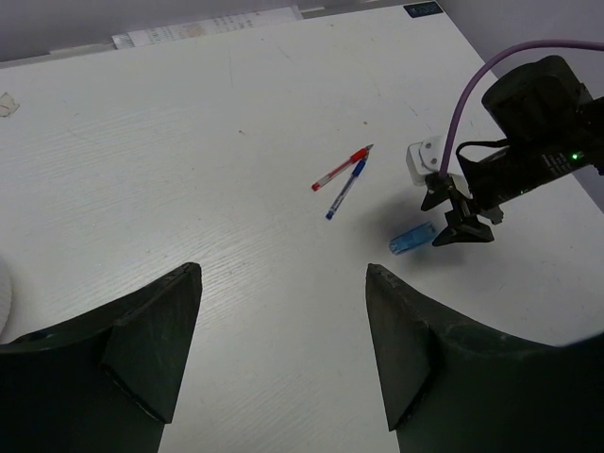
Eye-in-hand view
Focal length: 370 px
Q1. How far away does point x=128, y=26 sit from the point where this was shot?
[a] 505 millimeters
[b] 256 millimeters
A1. a

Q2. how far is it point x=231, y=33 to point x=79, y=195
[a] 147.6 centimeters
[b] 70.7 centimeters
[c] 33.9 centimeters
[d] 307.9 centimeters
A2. c

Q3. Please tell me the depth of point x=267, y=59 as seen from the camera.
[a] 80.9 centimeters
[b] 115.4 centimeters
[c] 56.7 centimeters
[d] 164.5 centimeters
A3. c

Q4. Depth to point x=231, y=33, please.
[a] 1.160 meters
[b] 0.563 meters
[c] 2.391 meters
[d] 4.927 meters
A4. b

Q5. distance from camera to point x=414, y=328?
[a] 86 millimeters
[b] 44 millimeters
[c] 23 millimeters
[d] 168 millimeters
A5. a

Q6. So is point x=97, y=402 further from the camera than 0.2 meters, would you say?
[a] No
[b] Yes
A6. a

